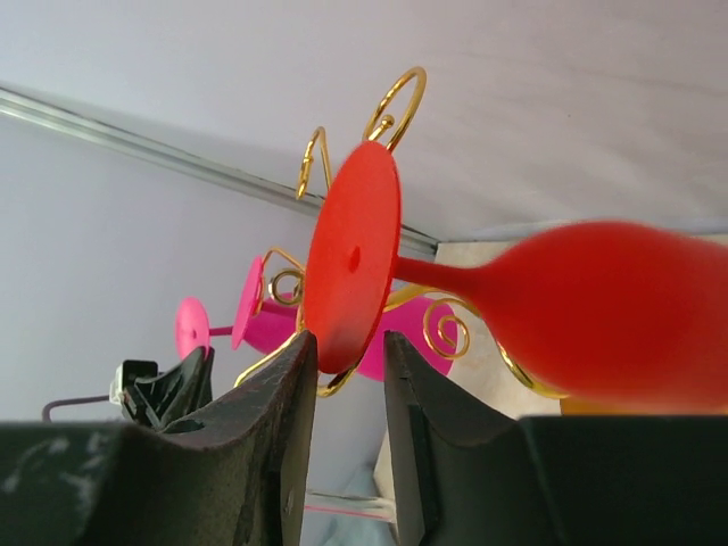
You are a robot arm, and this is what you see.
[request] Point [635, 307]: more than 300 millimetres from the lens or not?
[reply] no
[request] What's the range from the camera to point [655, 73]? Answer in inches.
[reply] 9.2 inches from the camera.
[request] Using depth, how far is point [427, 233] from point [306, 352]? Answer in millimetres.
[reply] Roughly 744 millimetres in a straight line.
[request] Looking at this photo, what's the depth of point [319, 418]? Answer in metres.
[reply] Somewhere near 0.850 metres.
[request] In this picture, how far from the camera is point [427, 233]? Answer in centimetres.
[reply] It's roughly 84.6 centimetres from the lens.
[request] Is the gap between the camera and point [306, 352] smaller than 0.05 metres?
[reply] no
